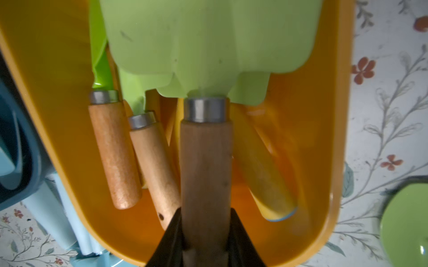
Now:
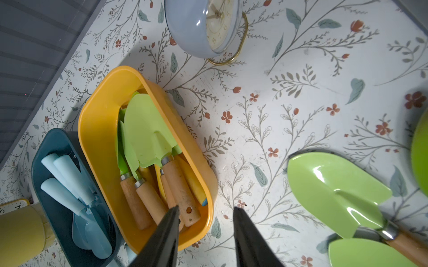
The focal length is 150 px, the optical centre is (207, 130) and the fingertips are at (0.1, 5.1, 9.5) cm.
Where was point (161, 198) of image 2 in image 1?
[178, 172]
